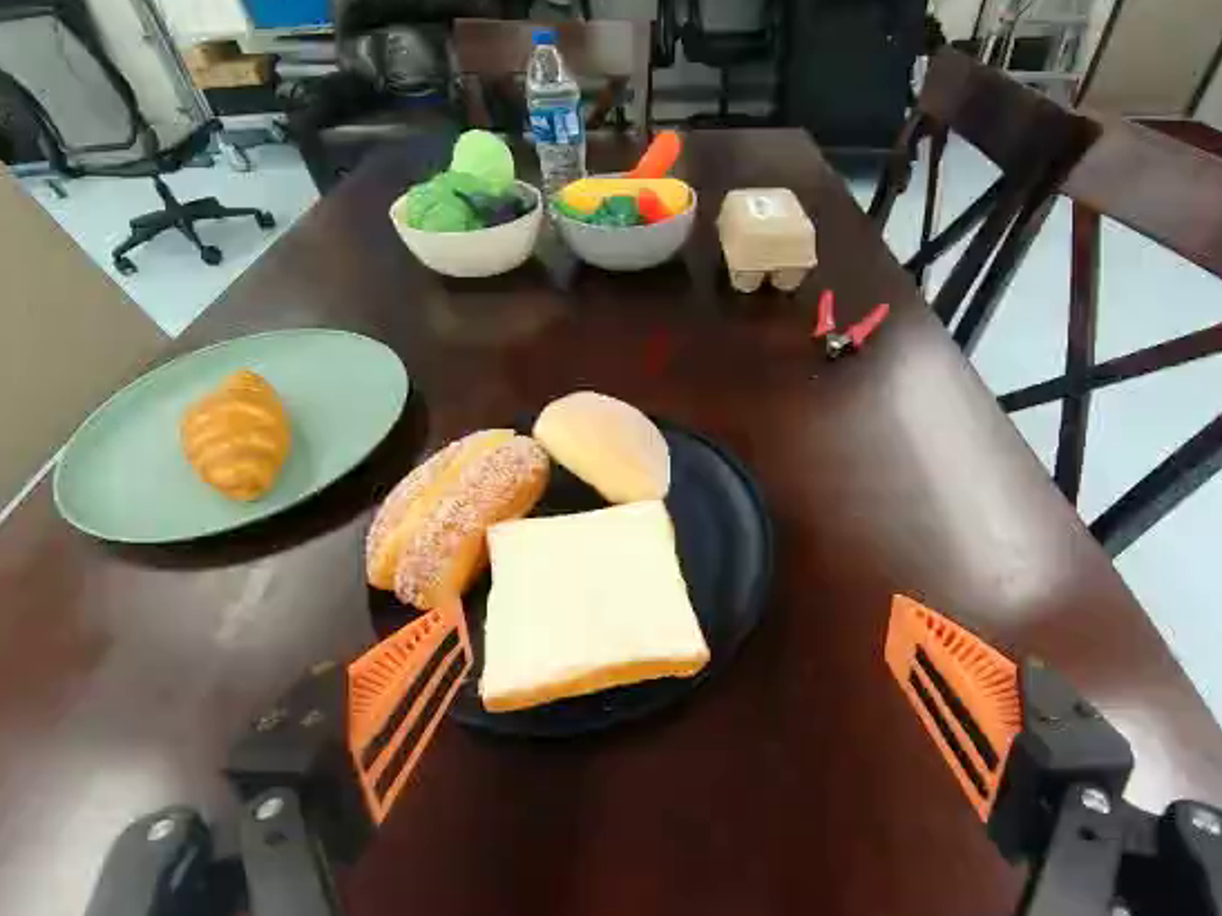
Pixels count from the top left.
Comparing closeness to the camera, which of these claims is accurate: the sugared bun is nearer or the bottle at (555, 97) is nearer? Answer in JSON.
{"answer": "the sugared bun is nearer"}
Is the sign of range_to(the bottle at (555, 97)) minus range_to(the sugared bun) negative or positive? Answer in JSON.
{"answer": "positive"}
